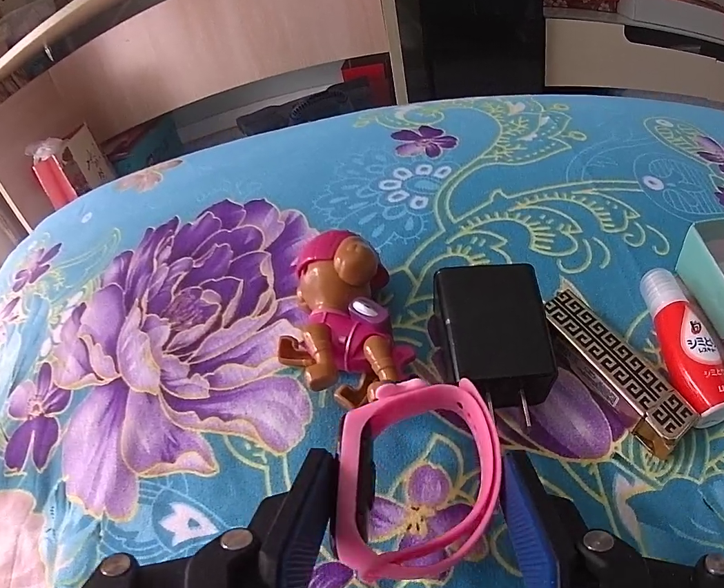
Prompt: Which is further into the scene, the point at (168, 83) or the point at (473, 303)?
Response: the point at (168, 83)

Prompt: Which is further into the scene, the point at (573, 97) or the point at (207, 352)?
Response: the point at (573, 97)

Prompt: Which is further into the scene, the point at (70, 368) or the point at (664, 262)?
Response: the point at (70, 368)

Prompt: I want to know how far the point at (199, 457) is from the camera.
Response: about 6.3 inches

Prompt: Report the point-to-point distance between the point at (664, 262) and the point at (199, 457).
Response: about 9.7 inches

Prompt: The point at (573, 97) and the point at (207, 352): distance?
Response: about 13.5 inches

